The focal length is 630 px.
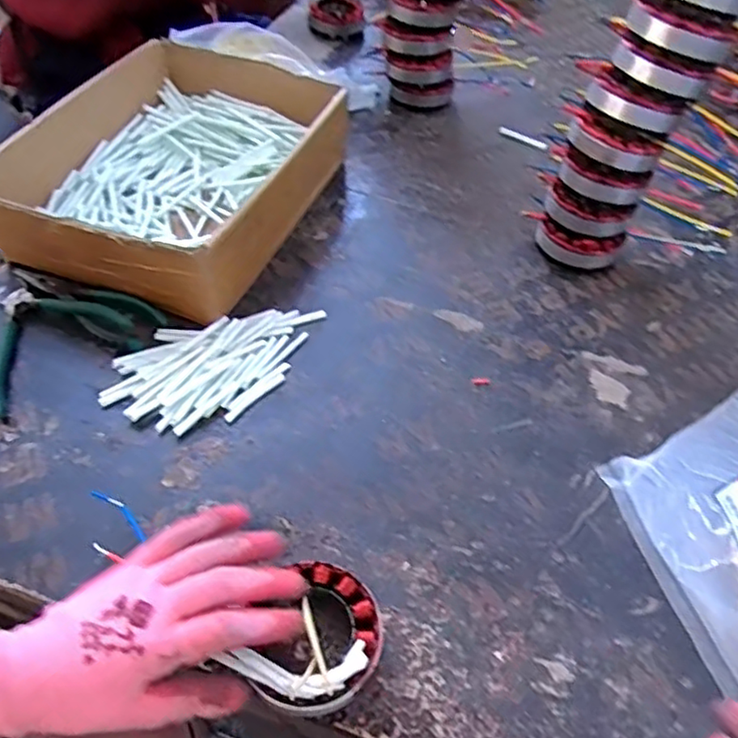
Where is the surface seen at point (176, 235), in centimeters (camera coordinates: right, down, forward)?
(-18.8, -12.9, 61.8)

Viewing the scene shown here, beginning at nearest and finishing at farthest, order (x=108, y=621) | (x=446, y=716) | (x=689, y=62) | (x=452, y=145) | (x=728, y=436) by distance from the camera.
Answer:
(x=108, y=621) < (x=446, y=716) < (x=728, y=436) < (x=689, y=62) < (x=452, y=145)

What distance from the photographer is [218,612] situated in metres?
0.336

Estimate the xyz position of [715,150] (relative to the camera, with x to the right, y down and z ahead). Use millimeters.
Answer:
(420, -263, 773)

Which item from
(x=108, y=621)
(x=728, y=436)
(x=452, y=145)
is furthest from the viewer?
(x=452, y=145)

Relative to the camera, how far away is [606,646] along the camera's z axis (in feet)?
1.324

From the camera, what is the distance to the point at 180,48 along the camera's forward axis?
0.714 metres

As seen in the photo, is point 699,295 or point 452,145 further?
point 452,145

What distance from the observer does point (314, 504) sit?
0.461 meters

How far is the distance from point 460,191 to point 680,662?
52.6 cm

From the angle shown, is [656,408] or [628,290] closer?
[656,408]

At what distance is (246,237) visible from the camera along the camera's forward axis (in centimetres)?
55.7

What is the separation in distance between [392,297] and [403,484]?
0.207 m

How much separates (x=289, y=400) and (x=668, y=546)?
0.299 meters

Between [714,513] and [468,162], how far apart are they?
50.2cm

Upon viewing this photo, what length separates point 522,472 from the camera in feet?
1.598

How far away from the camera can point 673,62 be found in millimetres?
534

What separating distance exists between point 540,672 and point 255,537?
0.660 feet

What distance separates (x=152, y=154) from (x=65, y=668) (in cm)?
55.1

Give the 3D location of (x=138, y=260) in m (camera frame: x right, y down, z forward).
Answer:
(-0.193, -0.090, 0.530)

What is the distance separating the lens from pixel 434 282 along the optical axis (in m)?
0.627

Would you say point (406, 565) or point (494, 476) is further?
point (494, 476)

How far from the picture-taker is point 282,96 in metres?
0.732
